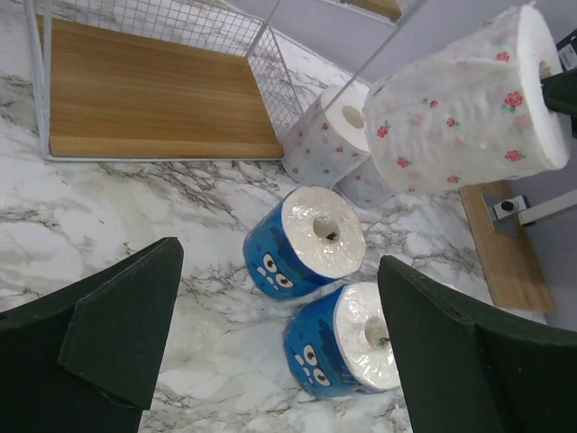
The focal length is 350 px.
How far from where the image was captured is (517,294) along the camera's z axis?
729 mm

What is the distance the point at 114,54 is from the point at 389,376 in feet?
1.618

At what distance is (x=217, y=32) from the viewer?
585mm

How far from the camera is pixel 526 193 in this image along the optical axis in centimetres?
89.8

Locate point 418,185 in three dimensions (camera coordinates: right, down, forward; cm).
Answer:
(10.8, -3.0, 29.6)

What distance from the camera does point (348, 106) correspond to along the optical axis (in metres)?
0.490

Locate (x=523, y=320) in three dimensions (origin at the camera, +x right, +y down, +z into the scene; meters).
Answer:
(0.053, 0.023, 0.079)

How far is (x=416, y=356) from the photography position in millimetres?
103

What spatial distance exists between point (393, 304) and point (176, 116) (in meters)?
0.410

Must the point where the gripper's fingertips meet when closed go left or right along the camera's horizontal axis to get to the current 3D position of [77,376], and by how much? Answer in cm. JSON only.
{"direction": "left", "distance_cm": 4.1}

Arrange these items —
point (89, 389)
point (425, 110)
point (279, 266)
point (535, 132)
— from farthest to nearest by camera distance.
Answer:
point (279, 266), point (425, 110), point (535, 132), point (89, 389)

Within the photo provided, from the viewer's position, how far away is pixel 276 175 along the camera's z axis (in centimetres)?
52.1

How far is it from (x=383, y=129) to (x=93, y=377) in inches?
10.16

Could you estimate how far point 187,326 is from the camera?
0.365m

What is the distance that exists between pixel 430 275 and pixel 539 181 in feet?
1.660

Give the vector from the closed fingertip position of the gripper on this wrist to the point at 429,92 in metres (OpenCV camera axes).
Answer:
(0.105, -0.110, 0.100)

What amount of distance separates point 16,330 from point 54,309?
19 millimetres

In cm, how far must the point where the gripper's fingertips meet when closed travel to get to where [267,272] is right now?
25.2

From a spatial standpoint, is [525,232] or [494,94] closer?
[494,94]

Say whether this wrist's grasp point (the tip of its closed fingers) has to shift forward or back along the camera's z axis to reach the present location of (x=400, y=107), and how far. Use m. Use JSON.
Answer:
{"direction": "forward", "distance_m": 0.118}

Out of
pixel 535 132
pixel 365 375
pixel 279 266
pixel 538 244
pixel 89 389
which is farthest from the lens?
pixel 538 244

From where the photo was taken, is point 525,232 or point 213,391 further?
point 525,232

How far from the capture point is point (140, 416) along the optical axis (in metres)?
0.111

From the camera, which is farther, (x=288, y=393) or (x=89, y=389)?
(x=288, y=393)

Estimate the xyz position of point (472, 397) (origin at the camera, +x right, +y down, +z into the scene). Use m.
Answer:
(0.037, 0.036, 0.071)

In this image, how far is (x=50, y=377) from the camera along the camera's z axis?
0.070 m

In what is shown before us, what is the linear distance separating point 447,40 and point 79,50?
0.659m
